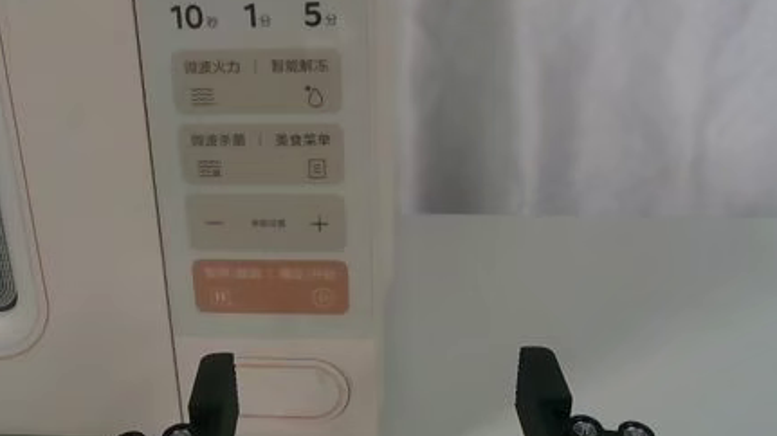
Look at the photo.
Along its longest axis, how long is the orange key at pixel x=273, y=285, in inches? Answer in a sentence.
The actual length of the orange key at pixel x=273, y=285 is close to 2.3 inches.
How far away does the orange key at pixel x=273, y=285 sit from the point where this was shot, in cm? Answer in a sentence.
The orange key at pixel x=273, y=285 sits 26.9 centimetres from the camera.
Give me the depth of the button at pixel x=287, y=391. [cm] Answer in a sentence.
The camera is separated from the button at pixel x=287, y=391 by 28.4 centimetres.
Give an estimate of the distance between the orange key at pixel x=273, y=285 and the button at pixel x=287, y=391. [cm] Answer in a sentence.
Taking depth into account, the orange key at pixel x=273, y=285 and the button at pixel x=287, y=391 are 4.9 centimetres apart.
